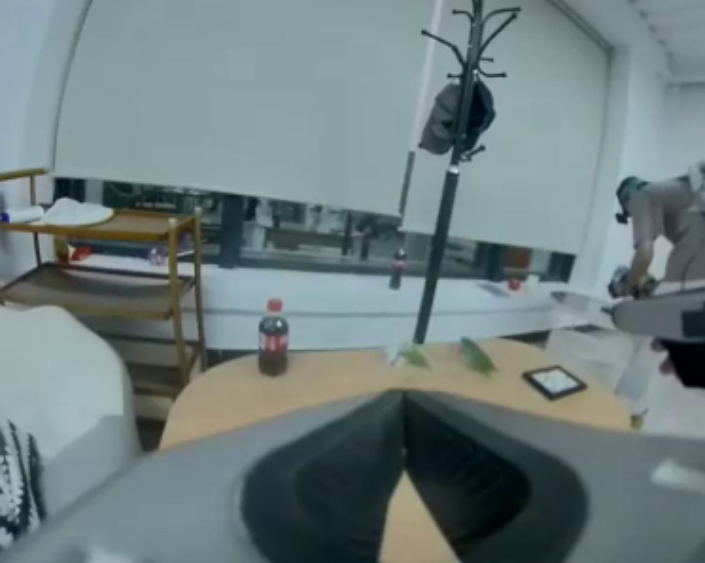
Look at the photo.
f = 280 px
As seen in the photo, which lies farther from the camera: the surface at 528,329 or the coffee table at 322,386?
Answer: The surface at 528,329.
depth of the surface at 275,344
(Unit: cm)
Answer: Around 55.2 cm.
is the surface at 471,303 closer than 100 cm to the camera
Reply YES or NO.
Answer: NO.
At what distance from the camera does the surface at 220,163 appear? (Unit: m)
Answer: Around 1.132 m.
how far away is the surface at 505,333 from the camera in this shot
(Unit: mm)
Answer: Around 1657 mm.
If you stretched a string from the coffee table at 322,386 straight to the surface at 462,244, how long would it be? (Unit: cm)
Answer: Around 155.8 cm.
